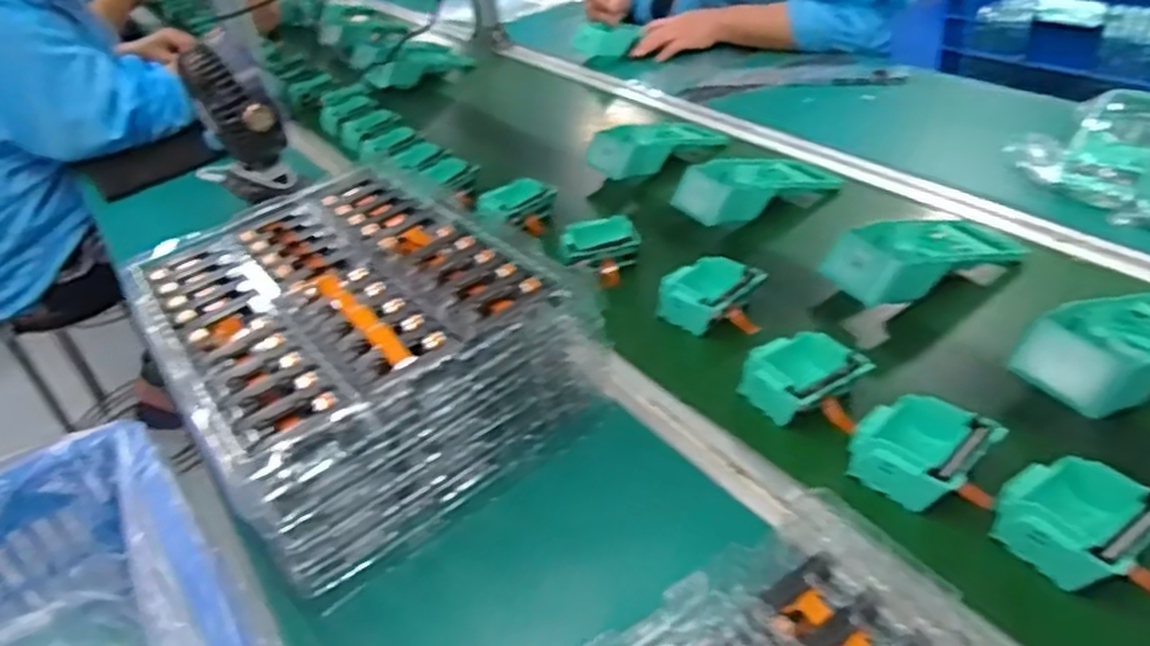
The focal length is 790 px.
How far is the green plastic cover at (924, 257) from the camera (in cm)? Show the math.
Edges: (819, 266), (1028, 251)
Real span: about 20.1 cm
Apparent span = sqrt((1028 - 819)^2 + (266 - 251)^2) = 210 px
Depth = focal length * real span / apparent span = 790 * 20.1 / 210 = 75.6 cm
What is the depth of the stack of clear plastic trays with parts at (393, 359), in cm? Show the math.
Edges: (224, 491), (583, 276)
Real span: about 36.2 cm
Apparent span = sqrt((583 - 224)^2 + (491 - 276)^2) = 418 px
Depth = focal length * real span / apparent span = 790 * 36.2 / 418 = 68.4 cm
